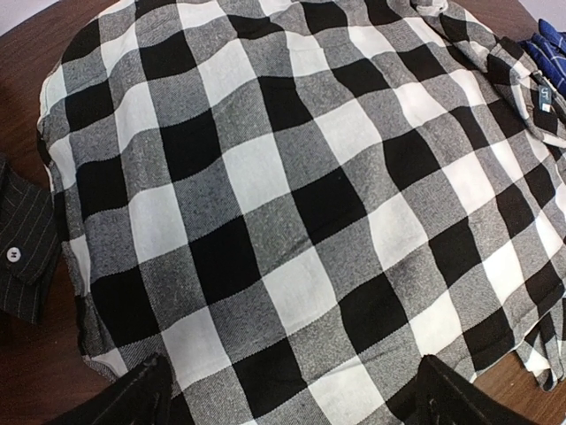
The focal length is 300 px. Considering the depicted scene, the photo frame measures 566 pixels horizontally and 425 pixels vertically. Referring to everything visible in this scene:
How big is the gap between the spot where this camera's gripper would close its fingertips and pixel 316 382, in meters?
0.087

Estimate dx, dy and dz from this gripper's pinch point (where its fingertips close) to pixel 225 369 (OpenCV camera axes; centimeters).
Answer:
(-4.0, 3.6, 6.9)

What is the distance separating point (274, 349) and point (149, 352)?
7.4 cm

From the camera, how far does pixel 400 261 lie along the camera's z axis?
0.185 meters

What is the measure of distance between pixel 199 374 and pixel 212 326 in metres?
0.033

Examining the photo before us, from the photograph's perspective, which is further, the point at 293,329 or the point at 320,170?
the point at 320,170

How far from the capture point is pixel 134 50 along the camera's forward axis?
186 mm

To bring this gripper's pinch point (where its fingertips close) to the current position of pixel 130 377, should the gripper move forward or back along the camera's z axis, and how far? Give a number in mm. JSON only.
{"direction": "back", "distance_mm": 22}

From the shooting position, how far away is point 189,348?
0.160 m

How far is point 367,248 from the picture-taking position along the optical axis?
7.33 inches

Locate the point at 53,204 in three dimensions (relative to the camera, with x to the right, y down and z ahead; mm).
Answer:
(-170, -12, 167)

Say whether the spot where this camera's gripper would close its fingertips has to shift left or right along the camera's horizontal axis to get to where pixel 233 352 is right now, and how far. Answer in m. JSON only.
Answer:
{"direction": "left", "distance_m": 0.035}

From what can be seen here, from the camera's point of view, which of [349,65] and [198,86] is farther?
[349,65]

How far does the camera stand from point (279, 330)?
0.171 metres

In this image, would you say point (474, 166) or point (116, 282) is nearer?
point (116, 282)

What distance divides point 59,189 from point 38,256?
51 millimetres

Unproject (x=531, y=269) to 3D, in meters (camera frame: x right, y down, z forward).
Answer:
(0.204, 0.040, 0.193)

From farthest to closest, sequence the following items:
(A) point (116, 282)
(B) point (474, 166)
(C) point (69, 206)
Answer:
(B) point (474, 166) > (C) point (69, 206) > (A) point (116, 282)

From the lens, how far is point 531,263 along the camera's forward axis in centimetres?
19.4

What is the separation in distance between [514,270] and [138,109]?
1.013 feet

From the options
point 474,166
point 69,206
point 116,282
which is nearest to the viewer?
point 116,282

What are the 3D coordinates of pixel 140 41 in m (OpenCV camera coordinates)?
(-0.121, -0.145, 0.189)

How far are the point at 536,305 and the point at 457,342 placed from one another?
89mm

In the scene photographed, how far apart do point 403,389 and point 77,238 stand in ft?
0.795

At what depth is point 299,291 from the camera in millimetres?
177

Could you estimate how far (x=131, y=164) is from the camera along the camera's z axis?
0.562 ft

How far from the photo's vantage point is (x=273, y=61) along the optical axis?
0.193m
